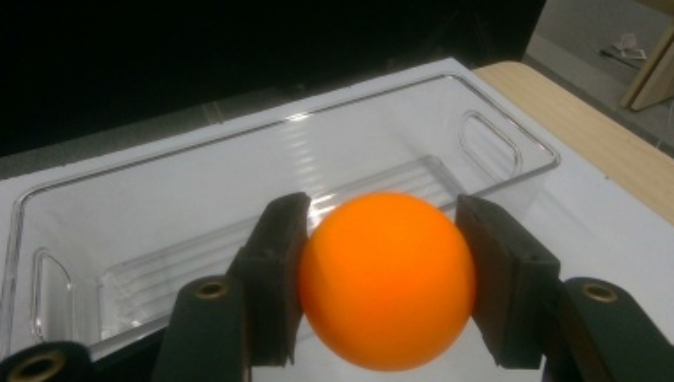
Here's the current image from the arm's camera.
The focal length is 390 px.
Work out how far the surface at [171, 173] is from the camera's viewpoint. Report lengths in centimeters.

about 22 cm

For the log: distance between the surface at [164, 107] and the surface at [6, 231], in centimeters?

about 111 cm

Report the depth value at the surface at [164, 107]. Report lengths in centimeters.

about 127 cm

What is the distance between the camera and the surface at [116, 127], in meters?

about 1.24 m

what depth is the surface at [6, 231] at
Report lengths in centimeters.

about 26 cm

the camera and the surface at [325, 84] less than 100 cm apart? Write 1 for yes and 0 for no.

0

